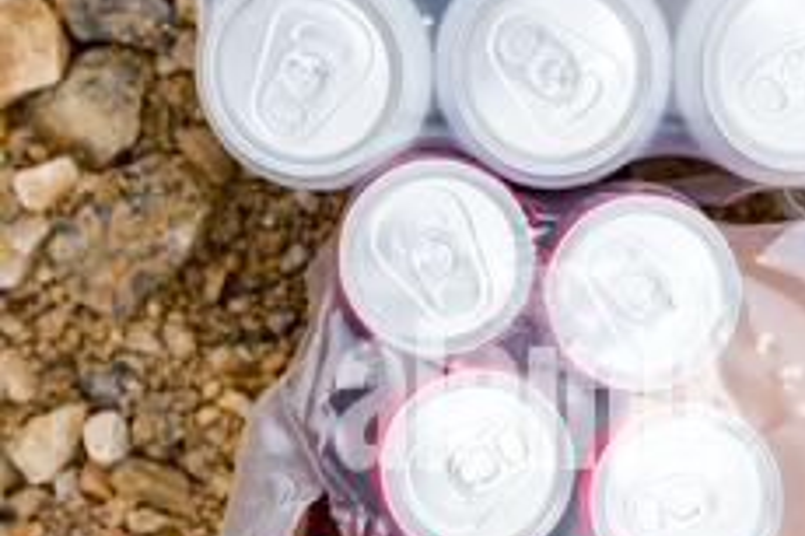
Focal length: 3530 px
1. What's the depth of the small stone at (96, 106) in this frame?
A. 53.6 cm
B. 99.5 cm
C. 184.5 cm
B.
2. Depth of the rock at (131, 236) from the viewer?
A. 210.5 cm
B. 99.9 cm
B.
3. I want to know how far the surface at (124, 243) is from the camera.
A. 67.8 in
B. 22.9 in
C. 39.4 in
C.
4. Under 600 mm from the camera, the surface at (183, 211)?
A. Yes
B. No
B.
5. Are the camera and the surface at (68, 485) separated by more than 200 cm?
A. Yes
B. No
B.
